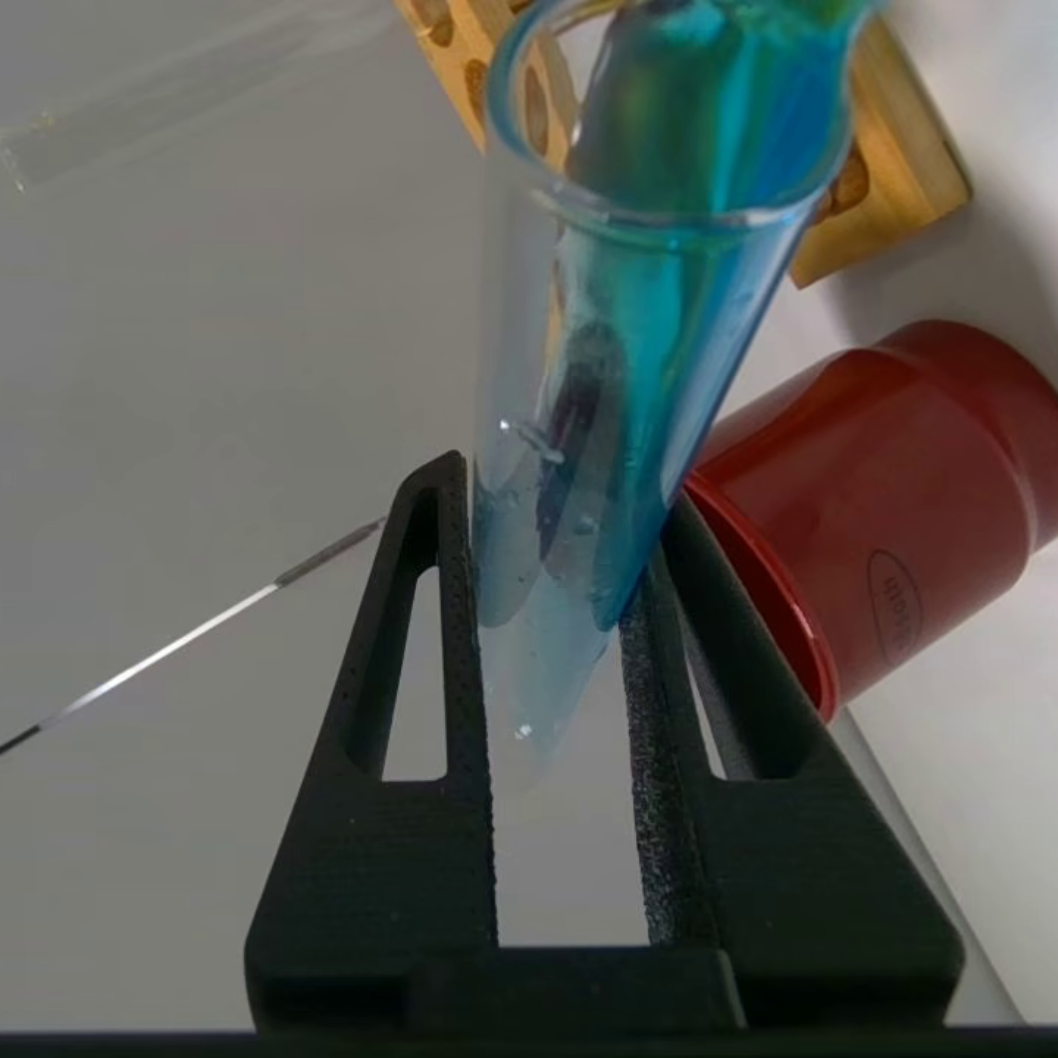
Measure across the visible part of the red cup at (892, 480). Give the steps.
True span: about 7.3 cm
Edges: (820, 364), (974, 610)
Span in pixels = sqrt((974 - 820)^2 + (610 - 364)^2) = 290 px
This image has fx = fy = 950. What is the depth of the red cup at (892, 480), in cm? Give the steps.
Distance = focal length * true span / span in pixels = 950 * 7.3 / 290 = 23.9 cm
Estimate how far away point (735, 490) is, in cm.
22.4
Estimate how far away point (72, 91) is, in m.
0.408
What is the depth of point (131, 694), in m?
0.417
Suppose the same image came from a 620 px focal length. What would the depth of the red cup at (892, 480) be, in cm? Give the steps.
Distance = focal length * true span / span in pixels = 620 * 7.3 / 290 = 15.6 cm
